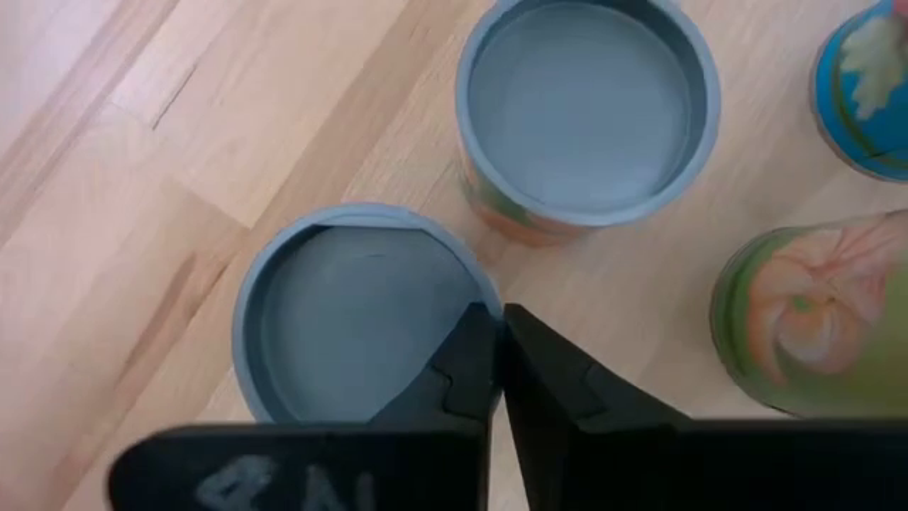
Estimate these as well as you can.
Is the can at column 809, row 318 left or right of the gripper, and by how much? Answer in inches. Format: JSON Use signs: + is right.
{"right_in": 3.4}
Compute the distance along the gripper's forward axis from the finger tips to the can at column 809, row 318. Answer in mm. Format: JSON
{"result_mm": 14}
